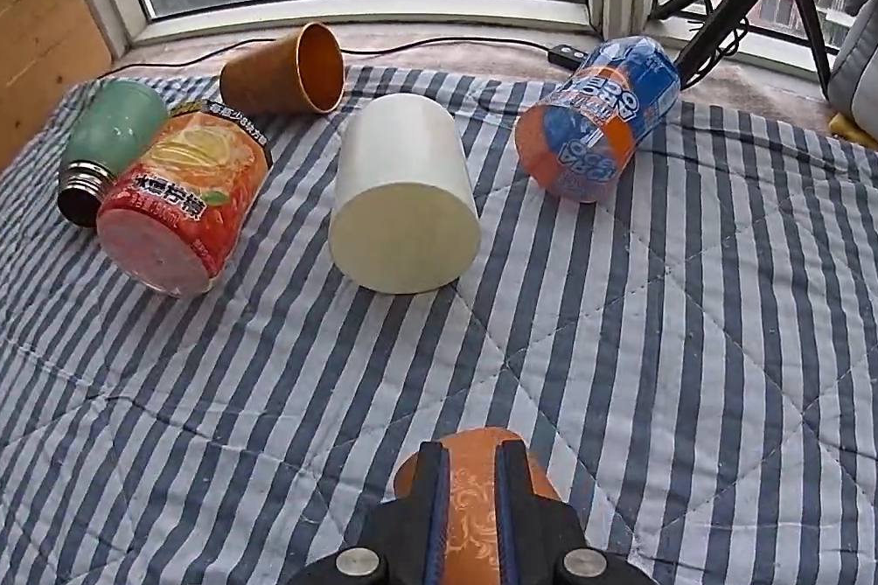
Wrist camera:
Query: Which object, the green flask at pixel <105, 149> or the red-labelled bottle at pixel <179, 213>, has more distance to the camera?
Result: the green flask
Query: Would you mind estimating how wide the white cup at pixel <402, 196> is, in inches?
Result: around 2.5 inches
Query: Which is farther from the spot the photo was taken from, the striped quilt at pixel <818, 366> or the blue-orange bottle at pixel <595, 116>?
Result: the blue-orange bottle
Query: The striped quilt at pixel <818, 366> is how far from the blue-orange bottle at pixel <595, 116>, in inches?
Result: around 6.8 inches
